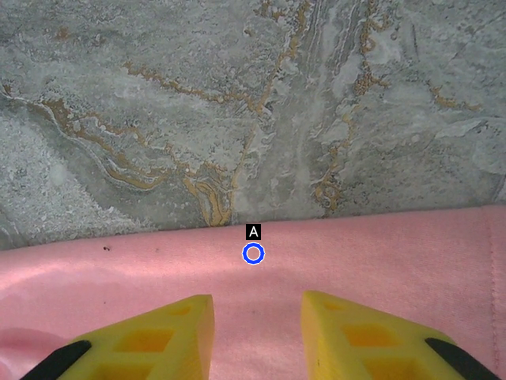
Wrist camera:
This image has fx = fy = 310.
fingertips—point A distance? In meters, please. Something like 0.040 m.
